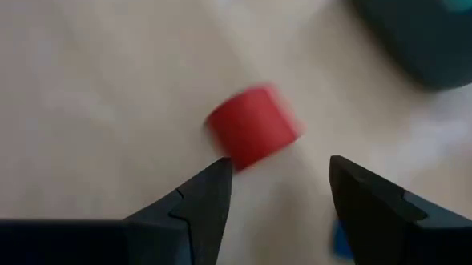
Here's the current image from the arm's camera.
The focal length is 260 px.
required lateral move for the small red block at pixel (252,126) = left
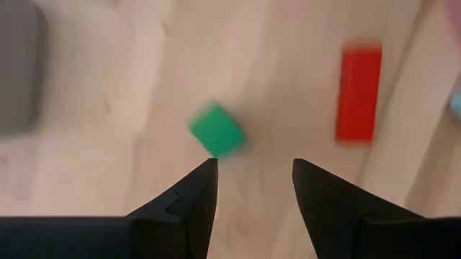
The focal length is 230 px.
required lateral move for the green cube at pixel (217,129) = left
